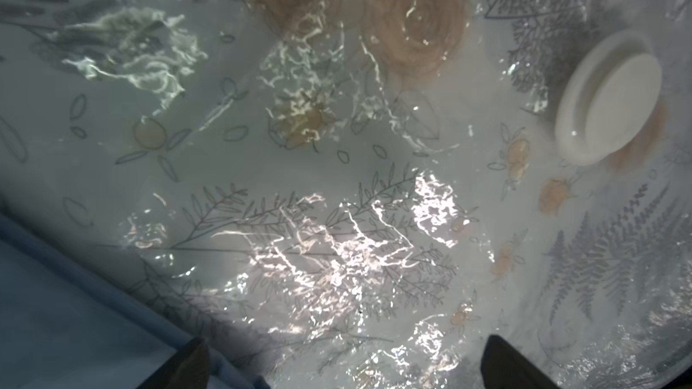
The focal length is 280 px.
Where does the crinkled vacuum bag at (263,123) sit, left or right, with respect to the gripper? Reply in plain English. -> I'd say left.
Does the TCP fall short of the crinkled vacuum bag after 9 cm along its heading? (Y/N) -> N
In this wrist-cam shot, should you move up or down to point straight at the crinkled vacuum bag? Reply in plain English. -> Go up.
